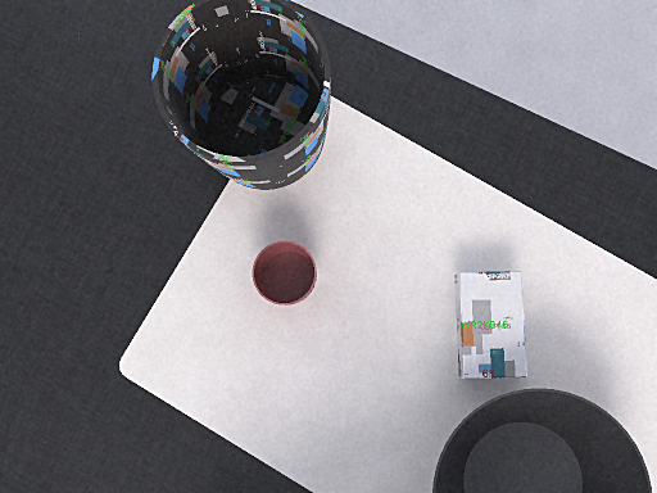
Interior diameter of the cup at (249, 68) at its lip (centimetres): 8.8
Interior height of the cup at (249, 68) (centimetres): 11.3
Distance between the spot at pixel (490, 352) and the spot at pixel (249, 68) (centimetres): 23.9
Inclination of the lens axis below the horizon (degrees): 83
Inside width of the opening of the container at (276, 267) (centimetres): 3.7
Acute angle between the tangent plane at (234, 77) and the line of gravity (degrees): 6
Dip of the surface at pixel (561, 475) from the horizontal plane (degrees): 0
